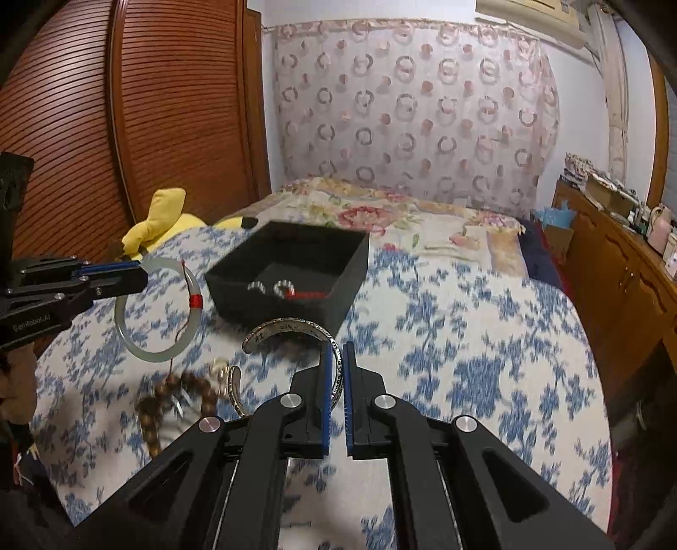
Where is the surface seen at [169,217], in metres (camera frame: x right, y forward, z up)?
(-0.473, 0.608, 0.193)

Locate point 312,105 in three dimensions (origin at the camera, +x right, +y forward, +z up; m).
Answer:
(-0.200, 1.765, 1.484)

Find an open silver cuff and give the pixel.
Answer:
[292,334]

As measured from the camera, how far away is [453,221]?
111.0 cm

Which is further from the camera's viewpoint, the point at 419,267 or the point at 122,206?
the point at 122,206

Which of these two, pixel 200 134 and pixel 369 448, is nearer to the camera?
pixel 369 448

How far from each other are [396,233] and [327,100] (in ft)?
4.876

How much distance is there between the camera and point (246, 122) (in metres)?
1.106

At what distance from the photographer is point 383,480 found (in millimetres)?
135

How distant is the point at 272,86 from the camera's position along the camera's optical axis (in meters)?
1.732

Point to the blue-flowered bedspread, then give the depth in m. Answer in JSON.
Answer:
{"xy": [487, 339], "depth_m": 0.224}

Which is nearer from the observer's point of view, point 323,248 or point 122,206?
point 323,248

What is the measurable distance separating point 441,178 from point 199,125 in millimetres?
1708

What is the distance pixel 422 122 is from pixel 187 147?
160.1cm

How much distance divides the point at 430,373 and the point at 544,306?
19.7 cm

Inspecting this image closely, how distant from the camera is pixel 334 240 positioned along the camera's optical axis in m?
0.297

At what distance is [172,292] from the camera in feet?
0.975

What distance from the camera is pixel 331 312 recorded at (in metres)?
0.209

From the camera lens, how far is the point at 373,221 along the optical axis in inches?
43.24
